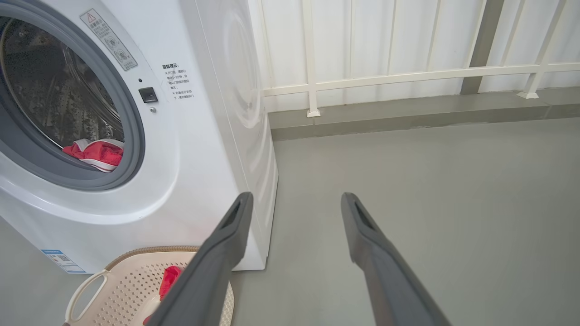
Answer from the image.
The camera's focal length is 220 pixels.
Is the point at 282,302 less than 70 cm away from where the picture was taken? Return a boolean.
true
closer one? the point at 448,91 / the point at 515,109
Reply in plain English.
Between the point at 448,91 and the point at 515,109, the lens is nearest to the point at 515,109.
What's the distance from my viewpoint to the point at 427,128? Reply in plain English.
The point at 427,128 appears at a camera distance of 113.2 cm.
